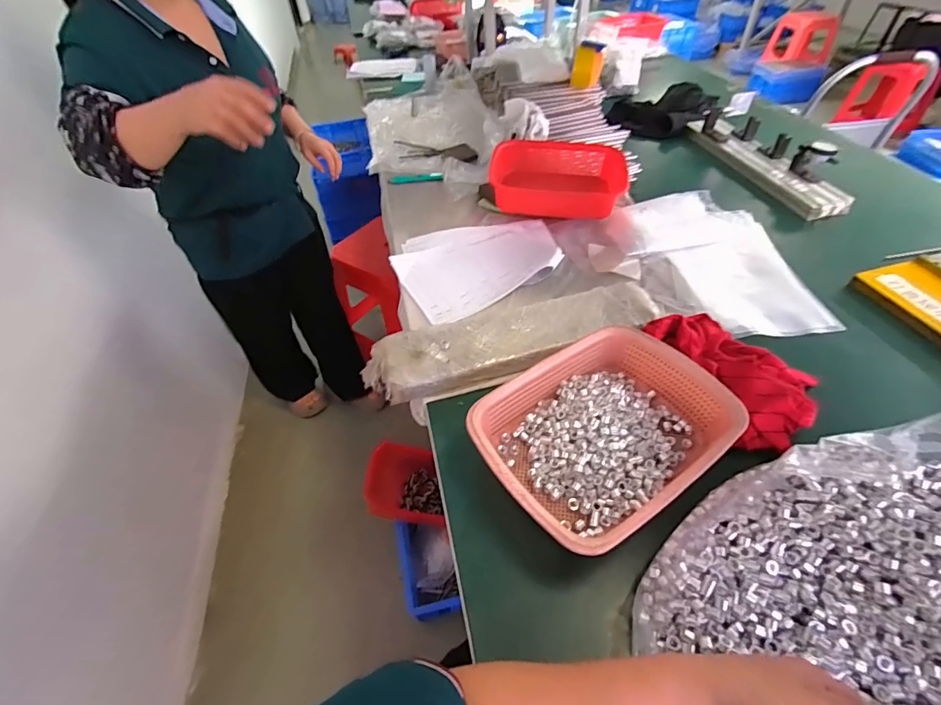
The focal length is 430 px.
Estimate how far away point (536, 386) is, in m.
0.502
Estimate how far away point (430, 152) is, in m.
1.167
